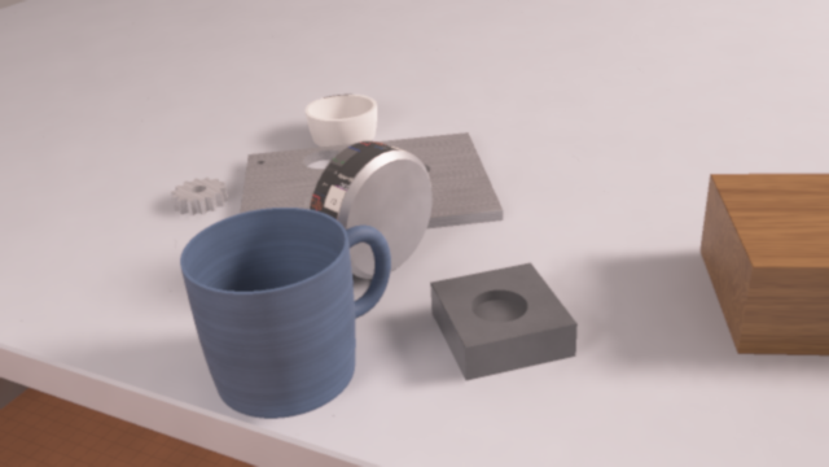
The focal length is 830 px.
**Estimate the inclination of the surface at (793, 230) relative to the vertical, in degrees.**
About 90°

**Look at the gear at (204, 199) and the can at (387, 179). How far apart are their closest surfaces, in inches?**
About 5.4 inches

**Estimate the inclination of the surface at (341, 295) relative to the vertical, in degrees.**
About 1°

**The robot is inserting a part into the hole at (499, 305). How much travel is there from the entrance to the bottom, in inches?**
About 0.3 inches

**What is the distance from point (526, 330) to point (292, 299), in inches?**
About 5.2 inches

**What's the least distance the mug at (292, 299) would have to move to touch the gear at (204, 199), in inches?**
About 6.7 inches

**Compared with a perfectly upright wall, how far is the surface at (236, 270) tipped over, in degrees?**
About 1°

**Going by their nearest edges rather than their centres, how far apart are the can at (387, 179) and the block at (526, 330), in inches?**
About 1.9 inches

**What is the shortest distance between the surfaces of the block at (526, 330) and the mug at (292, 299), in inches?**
About 1.0 inches

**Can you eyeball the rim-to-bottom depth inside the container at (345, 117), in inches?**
About 0.9 inches

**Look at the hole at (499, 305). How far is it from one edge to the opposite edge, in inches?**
About 1.3 inches

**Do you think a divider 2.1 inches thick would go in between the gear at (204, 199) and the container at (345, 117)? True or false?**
True

